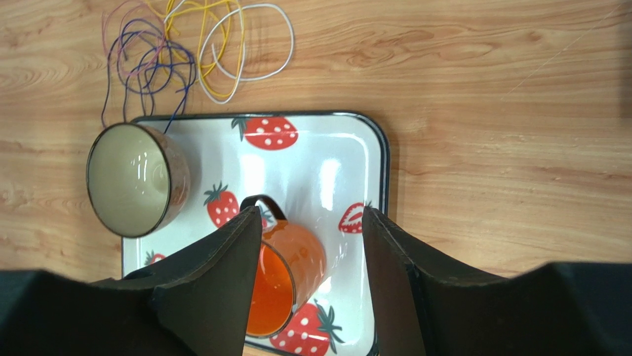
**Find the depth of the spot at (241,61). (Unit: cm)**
36.7

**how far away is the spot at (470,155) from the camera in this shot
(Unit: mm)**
287

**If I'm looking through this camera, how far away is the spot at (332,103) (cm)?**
33.1

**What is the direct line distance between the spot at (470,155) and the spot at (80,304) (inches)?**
11.9

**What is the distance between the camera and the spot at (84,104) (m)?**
0.469

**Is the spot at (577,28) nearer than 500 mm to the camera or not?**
Yes.

